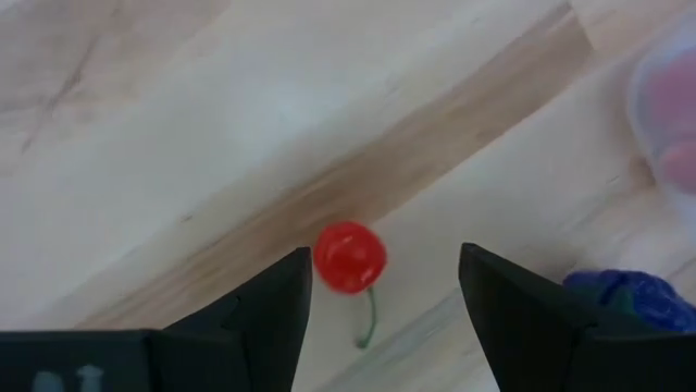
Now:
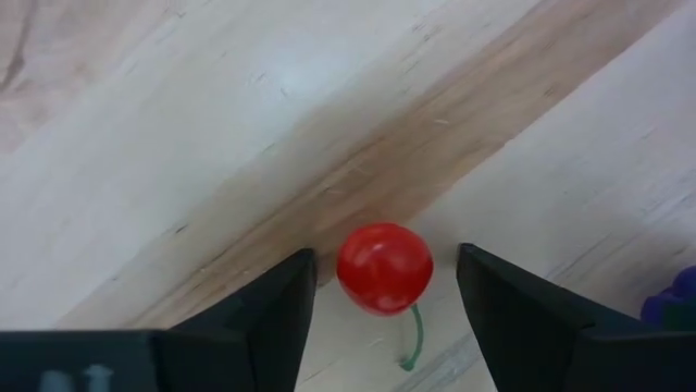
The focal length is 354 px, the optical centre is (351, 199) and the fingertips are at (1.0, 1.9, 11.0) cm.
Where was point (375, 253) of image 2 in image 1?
[343, 246]
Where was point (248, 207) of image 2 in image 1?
[246, 204]
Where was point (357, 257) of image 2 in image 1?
[328, 248]
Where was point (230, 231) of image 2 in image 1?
[228, 222]
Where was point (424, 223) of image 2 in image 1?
[385, 226]
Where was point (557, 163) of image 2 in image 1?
[487, 188]
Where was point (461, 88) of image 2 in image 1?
[419, 126]
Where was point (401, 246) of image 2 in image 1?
[363, 241]
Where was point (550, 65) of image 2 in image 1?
[482, 117]
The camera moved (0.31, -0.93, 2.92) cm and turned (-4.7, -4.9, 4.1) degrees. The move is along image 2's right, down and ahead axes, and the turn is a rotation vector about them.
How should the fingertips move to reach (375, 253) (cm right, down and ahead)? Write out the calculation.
Same point in image 1: (343, 246)
Lens distortion: small
Corrected for the turn = (343, 246) rotated by (4.7, 4.9, -4.1) degrees = (376, 216)
Shift in y = 216 - 253 = -37 px
Pixels from centre = 216 - 199 = 17 px
Depth = (focal length * move down - pixels from centre * move ahead) / shift = (354 * (-0.93) - 17 * 2.92) / (-37) = (-329.22 - 49.64) / (-37) = -378.86 / (-37) = 10.2 cm
Right of the camera = (x - centre x) * depth / focal length = (375 - 351) * 10.2 / 354 = 0.7 cm
Down from the camera = (y - centre y) * depth / focal length = (253 - 199) * 10.2 / 354 = 1.6 cm
Offset = (right, down, depth) - fingertips = (0.7, 1.6, 10.2) - (1.0, 1.9, 11.0) = (-0.3, -0.3, -0.8) cm
Between the fingers? yes
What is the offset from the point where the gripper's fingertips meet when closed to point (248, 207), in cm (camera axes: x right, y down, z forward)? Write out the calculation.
Same point in image 1: (246, 204)
Lens distortion: small
Corrected for the turn = (246, 204) rotated by (4.7, 4.9, -4.1) degrees = (278, 181)
Shift in x = 278 - 248 = 30 px
Pixels from centre = 278 - 351 = -73 px
Depth = (focal length * move right - pixels from centre * move ahead) / shift = (354 * 0.31 - (-73) * 2.92) / 30 = (109.74 - (-213.16)) / 30 = 322.9 / 30 = 10.8 cm
Right of the camera = (x - centre x) * depth / focal length = (248 - 351) * 10.8 / 354 = -3.1 cm
Down from the camera = (y - centre y) * depth / focal length = (207 - 199) * 10.8 / 354 = 0.2 cm
Offset = (right, down, depth) - fingertips = (-3.1, 0.2, 10.8) - (1.0, 1.9, 11.0) = (-4.1, -1.7, -0.2) cm
Between the fingers? maybe
